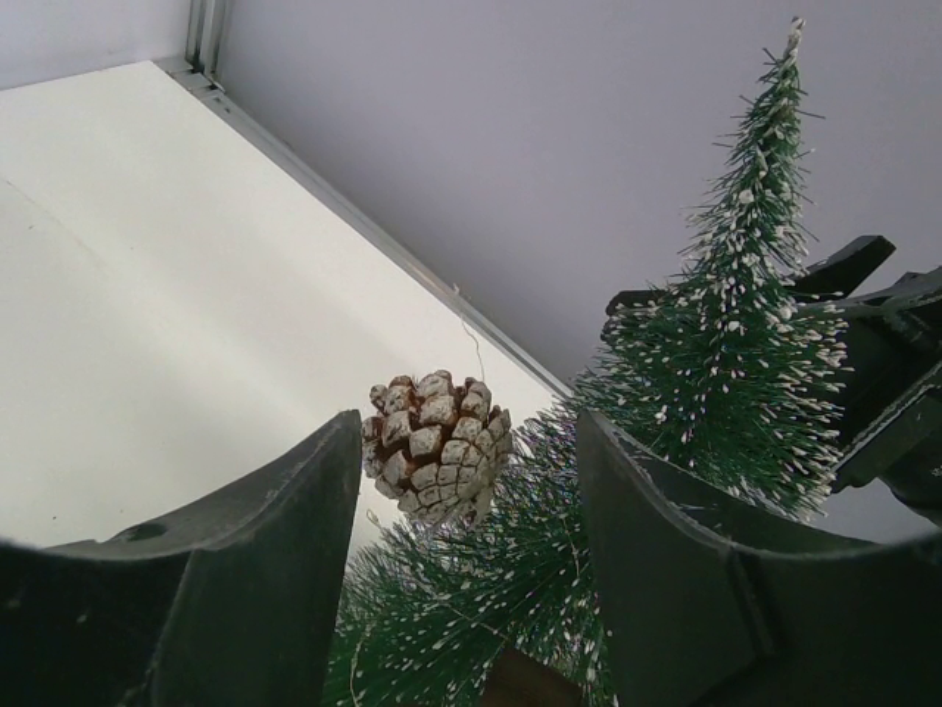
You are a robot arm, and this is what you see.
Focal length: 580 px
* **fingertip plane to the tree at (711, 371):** 2.4 centimeters
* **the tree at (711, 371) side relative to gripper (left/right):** Right
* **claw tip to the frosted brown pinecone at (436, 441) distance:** 1.4 centimeters
